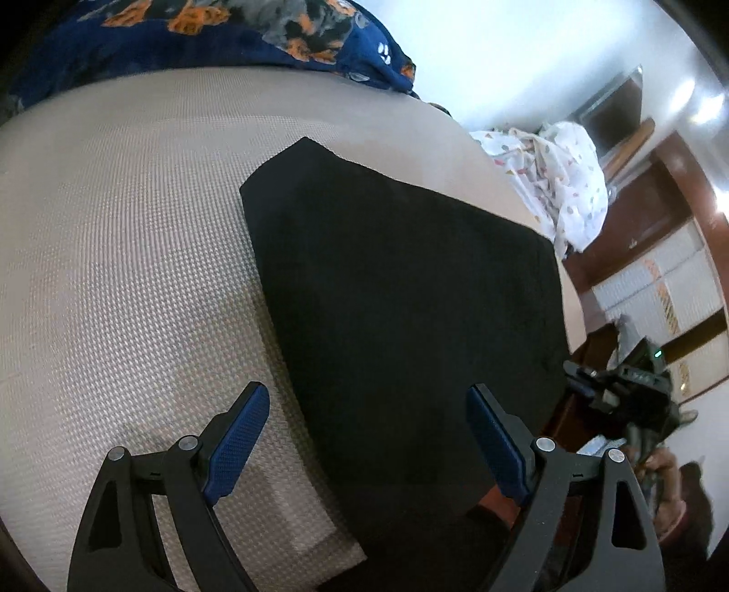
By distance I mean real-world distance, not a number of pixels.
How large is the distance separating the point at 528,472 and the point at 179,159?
26.8cm

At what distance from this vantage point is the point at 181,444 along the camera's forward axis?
0.216 feet

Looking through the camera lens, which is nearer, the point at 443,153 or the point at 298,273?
the point at 298,273

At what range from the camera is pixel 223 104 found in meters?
0.208

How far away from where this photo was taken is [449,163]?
40.0 cm

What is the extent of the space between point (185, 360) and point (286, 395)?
0.186ft

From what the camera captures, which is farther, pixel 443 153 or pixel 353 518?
pixel 443 153

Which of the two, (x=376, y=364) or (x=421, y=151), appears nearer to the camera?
(x=376, y=364)

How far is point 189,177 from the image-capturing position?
15.8 cm

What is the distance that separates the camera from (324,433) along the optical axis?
131mm

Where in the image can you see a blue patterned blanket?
(218,41)

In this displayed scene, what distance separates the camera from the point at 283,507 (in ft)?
0.366

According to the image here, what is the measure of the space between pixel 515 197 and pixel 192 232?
0.625 metres

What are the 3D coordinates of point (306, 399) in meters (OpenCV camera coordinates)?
(-0.030, 0.047, 0.137)

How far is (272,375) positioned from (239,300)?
0.046 meters

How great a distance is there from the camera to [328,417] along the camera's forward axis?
0.440 feet

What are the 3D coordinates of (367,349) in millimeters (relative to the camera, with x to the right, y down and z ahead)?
(1, 23, 152)

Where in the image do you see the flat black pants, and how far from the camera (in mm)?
(410, 291), 182 mm

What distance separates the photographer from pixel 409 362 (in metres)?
0.162
